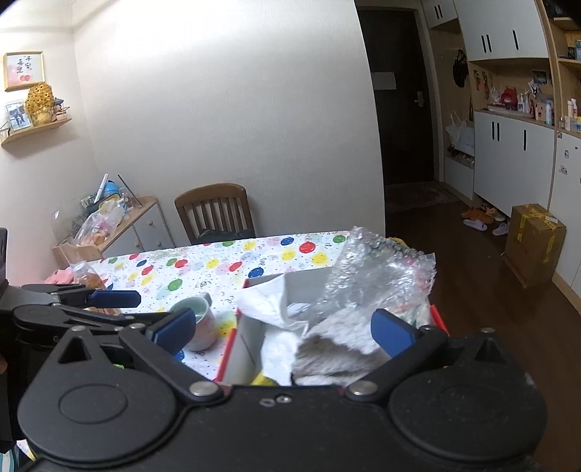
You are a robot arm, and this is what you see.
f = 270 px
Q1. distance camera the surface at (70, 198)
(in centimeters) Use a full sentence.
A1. From the viewpoint of this photo, the surface at (70, 198) is 109.5 centimeters away.

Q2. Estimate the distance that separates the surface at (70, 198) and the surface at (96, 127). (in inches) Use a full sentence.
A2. In the real scene, the surface at (70, 198) and the surface at (96, 127) are separated by 19.0 inches, point to point.

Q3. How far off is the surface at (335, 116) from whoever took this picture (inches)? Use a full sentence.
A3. The depth of the surface at (335, 116) is 47.8 inches.

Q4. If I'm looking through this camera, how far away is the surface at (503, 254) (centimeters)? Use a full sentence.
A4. From the lens, the surface at (503, 254) is about 147.0 centimeters away.

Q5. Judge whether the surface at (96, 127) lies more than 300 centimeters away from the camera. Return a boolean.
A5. False

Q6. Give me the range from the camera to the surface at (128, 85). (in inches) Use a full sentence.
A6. Measured from the camera, the surface at (128, 85) is 43.9 inches away.

